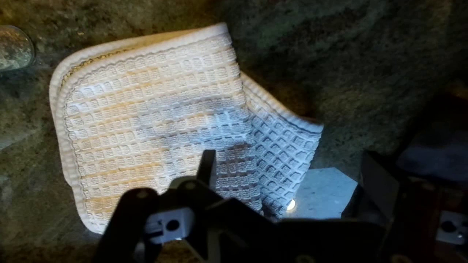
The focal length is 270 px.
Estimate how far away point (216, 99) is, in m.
0.255
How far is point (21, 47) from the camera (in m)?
0.268
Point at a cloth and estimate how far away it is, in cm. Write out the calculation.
Position in the image: (157, 124)
Edge pixels: (59, 153), (293, 113)
Apparent size = sqrt((293 - 59)^2 + (153 - 113)^2) = 237 px
True size ≈ 25.1 cm
Distance from the camera = focal length * true size / apparent size = 270 * 25.1 / 237 = 28.6 cm
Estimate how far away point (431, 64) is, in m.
0.257
